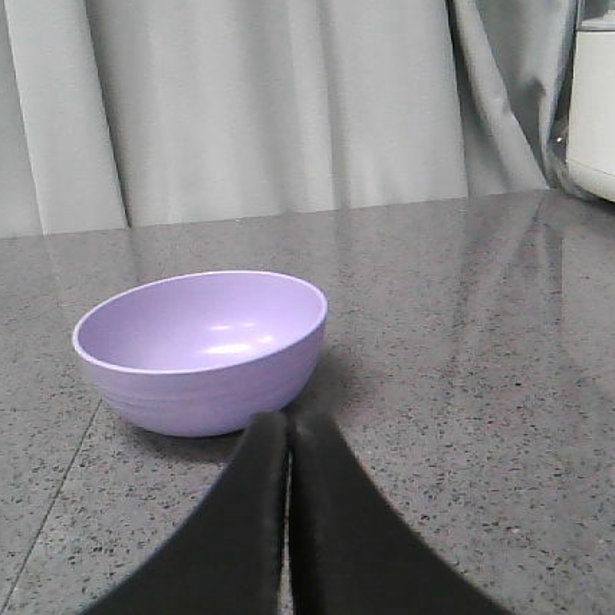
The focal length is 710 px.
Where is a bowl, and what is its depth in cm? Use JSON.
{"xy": [193, 352], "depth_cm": 42.8}
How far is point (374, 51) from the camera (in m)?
0.75
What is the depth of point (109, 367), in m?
0.33
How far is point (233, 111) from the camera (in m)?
0.77
